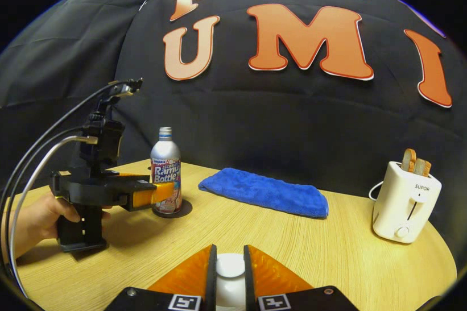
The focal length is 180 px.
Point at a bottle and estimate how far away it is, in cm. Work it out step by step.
Location: (164, 153)
Opposite edges: (151, 170), (180, 169)
Size in the image = √((180 − 151)² + (170 − 169)²) = 29 px
Real size ≈ 5.8 cm
Depth = focal length × real size ÷ size in the image = 180 × 5.8 ÷ 29 = 36.0 cm
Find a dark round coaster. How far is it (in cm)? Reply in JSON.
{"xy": [187, 207], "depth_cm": 41.5}
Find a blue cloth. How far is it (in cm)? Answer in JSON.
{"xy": [247, 187], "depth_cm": 50.6}
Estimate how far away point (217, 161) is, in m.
0.686
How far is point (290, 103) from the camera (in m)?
0.478
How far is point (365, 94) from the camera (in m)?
0.345
